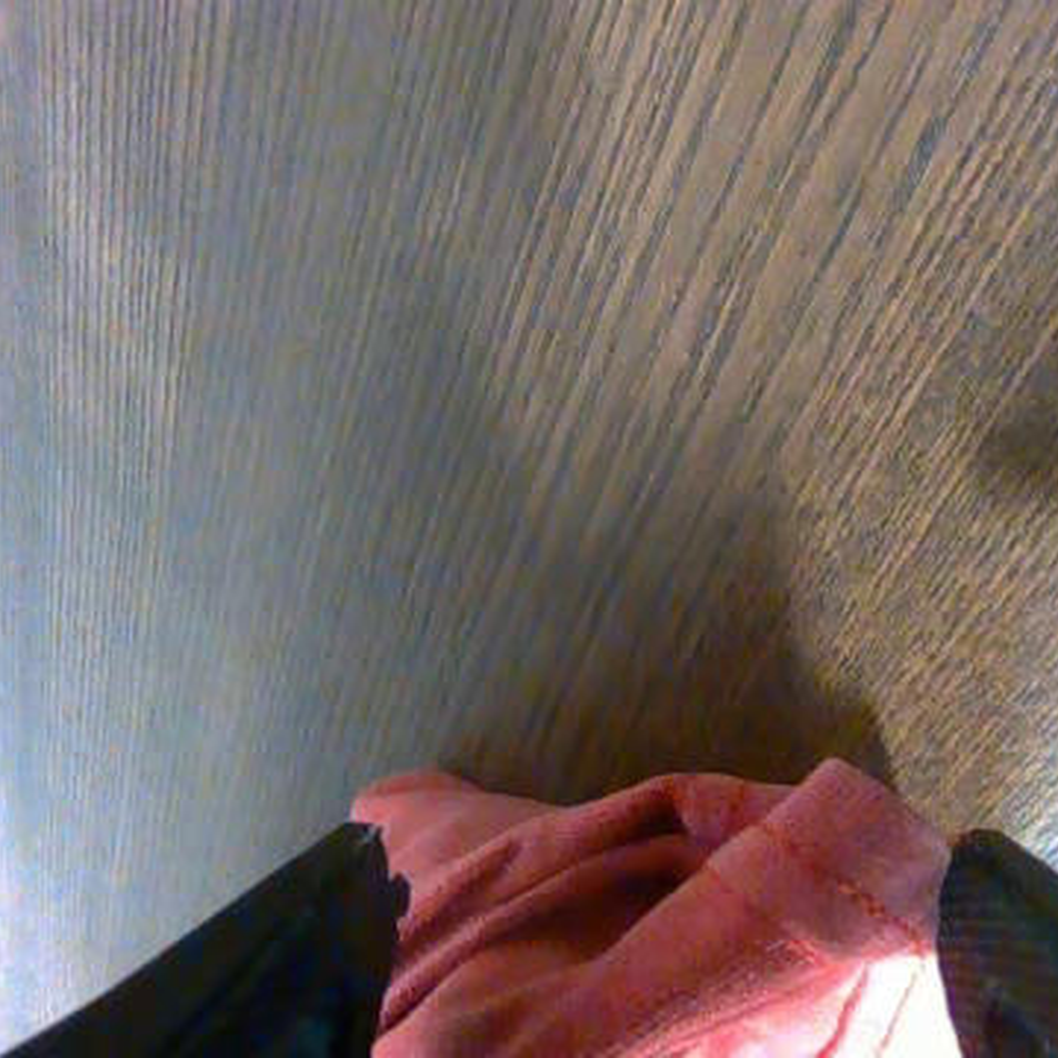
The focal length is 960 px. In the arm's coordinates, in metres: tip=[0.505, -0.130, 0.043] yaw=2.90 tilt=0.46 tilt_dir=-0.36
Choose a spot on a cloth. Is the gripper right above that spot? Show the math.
Cloth: at (689, 915)
Spot straight below the gripper: (683, 846)
Error right in the image ≈ 0.003 m
Error up in the image ≈ -0.003 m
Image right, in the arm's axes = (cos(yaw), sin(yaw)) = (cos(2.90), sin(2.90)) = (-0.971, 0.239)
Image up, in the arm's axes = (-sin(yaw), cos(yaw)) = (-0.239, -0.971)
Move = error right * image right + error up * image up = 0.003 * (-0.971, 0.239) + (-0.003) * (-0.239, -0.971) = (-0.002, 0.004) m
Target = tip + move = (0.505, -0.130) + (-0.002, 0.004) = (0.503, -0.126) m
Distance to move = sqrt((-0.002)^2 + 0.004^2) = 0.004 m
Lined up (within 0.02 m)? 0.004 < 0.02, so yes
